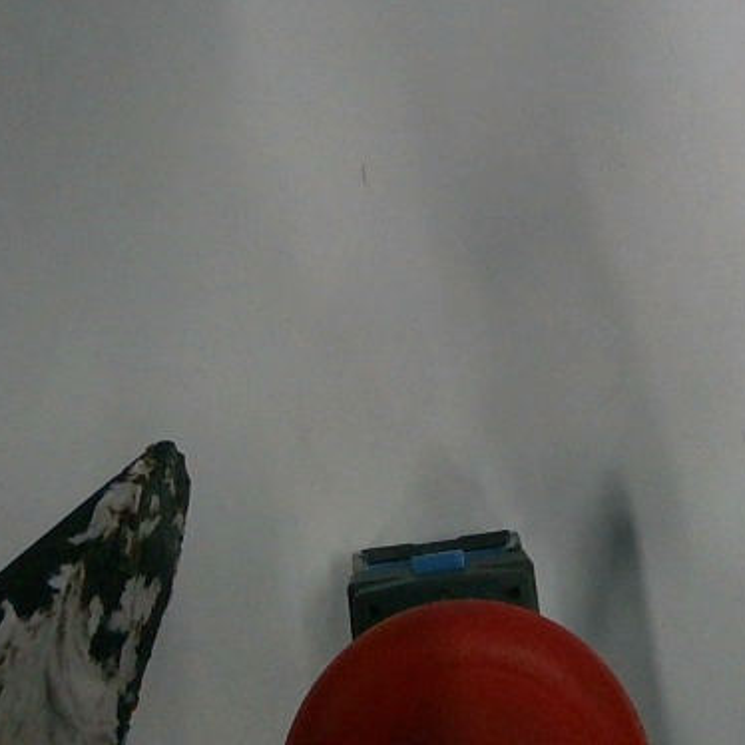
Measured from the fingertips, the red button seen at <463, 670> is 2.9 cm away.
